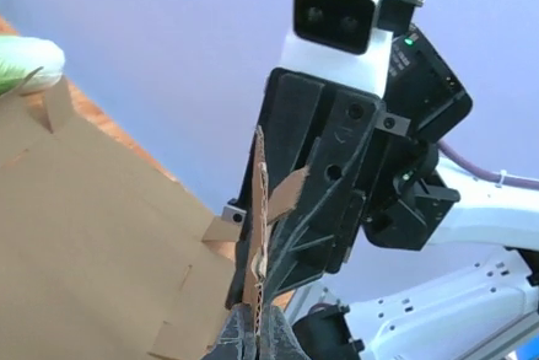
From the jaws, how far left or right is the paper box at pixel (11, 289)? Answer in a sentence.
It's 10 in to the left.
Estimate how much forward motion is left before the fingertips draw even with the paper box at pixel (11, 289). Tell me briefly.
Estimated 9 in.
